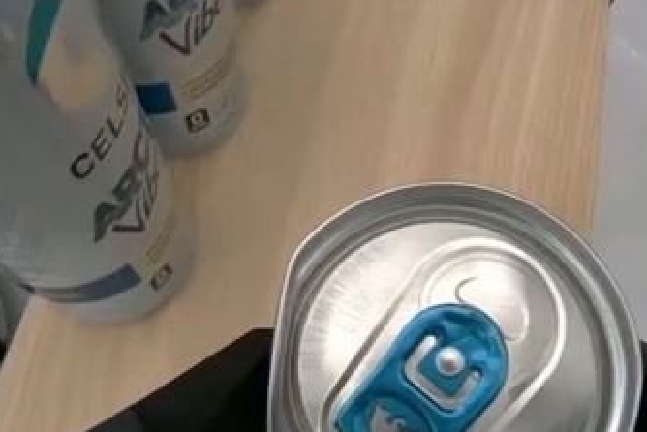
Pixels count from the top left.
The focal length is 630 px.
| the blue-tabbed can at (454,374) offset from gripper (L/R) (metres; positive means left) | -0.002 |
